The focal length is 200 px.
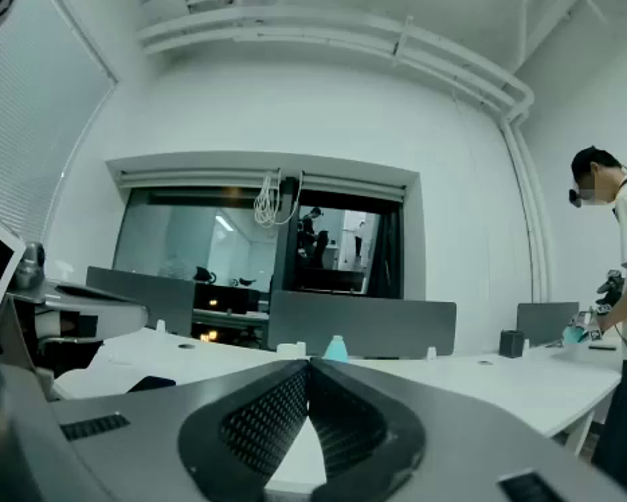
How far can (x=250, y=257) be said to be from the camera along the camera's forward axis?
5.079 ft

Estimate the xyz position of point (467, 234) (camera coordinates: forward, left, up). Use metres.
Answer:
(1.059, -0.928, 0.109)

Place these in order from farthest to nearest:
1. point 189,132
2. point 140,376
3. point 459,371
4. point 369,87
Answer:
point 369,87, point 189,132, point 459,371, point 140,376

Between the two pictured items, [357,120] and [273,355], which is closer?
[273,355]

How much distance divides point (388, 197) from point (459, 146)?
711 mm

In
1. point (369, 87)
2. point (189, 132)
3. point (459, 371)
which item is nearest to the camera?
point (459, 371)

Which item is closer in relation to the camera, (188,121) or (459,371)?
(459,371)

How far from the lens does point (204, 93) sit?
46.11 inches

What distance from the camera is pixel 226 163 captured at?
3.808ft

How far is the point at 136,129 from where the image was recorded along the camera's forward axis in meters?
1.070

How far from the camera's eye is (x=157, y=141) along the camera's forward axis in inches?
41.47

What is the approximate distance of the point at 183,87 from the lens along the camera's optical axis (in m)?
1.182

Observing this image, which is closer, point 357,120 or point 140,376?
point 140,376

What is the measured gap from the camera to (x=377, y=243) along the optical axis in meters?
1.508

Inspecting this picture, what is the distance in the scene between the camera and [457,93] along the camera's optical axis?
1.361 metres

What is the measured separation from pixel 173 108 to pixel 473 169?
218.0cm

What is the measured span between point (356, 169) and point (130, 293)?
138.6cm

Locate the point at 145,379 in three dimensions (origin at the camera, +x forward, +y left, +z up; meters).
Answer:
(0.320, 0.371, -0.280)

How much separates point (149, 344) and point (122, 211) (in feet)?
4.443

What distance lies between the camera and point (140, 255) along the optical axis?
4.444 ft

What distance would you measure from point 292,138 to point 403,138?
2.332ft

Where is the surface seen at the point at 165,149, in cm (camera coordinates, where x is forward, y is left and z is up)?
(104.2, 92.5, 65.1)

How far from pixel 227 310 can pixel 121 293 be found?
862 mm
